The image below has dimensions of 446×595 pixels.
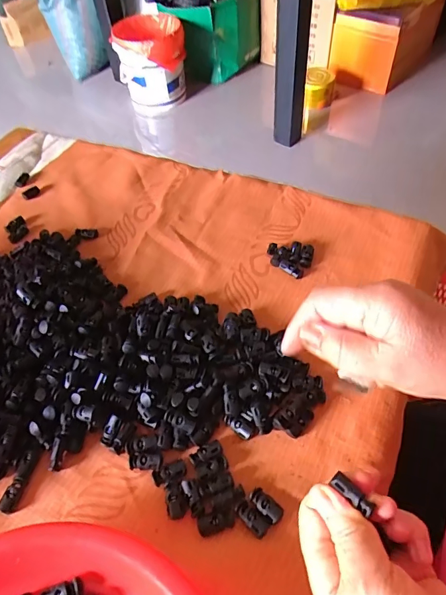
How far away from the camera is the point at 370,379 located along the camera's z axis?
0.251 meters

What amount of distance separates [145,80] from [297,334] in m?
1.541

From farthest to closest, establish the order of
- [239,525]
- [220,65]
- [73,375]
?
[220,65], [73,375], [239,525]

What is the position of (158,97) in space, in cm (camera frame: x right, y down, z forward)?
(-24.9, -76.8, 160.7)

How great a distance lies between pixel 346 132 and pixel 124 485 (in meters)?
1.734

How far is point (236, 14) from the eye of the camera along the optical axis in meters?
1.551

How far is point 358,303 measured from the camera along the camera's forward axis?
257 millimetres

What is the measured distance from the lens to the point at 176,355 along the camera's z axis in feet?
1.259

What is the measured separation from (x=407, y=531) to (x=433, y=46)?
247.8 centimetres

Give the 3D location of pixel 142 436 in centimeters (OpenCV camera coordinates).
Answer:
(-6.9, 11.9, 35.8)

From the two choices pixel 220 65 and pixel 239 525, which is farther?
pixel 220 65

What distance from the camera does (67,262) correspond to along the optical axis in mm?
482

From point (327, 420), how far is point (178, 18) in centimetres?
160.8

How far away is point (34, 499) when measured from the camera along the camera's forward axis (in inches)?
13.24

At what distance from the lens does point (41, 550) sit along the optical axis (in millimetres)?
287

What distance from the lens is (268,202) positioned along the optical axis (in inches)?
21.43

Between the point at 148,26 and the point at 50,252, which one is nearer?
the point at 50,252

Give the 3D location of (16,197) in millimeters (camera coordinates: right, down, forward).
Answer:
(-290, -141, 589)

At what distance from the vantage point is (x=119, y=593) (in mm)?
279

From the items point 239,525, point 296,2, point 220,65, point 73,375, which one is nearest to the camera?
point 239,525

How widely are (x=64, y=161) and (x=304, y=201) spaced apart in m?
0.363

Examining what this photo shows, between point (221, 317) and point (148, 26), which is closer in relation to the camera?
point (221, 317)

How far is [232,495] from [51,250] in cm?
34.1
